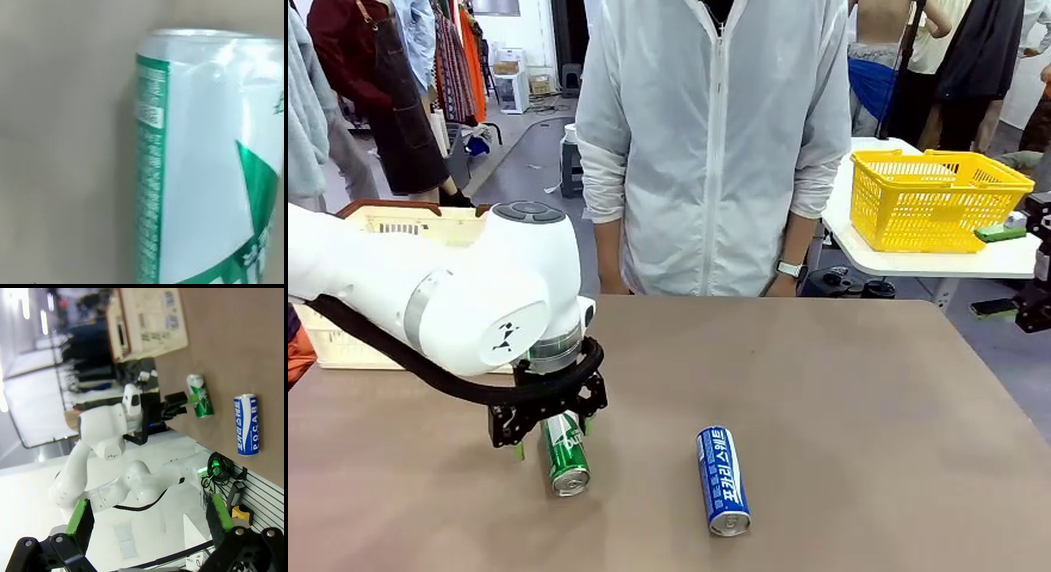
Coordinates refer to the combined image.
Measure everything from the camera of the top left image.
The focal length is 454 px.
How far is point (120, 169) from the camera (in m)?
0.196
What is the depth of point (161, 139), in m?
0.145
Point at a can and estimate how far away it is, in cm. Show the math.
Position in the image: (211, 214)
Edges: (135, 204), (273, 209)
Size in the image = √((273 - 135)² + (209 - 204)²) = 138 px
Physical size ≈ 4.8 cm
Distance from the camera = focal length × physical size / size in the image = 454 × 4.8 / 138 = 15.8 cm
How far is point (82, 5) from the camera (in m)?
0.174
